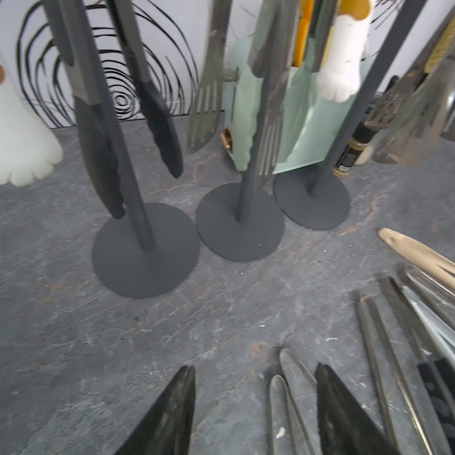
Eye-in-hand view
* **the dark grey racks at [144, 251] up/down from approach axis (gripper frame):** down 9.5 centimetres
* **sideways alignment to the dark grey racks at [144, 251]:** left 14.9 centimetres
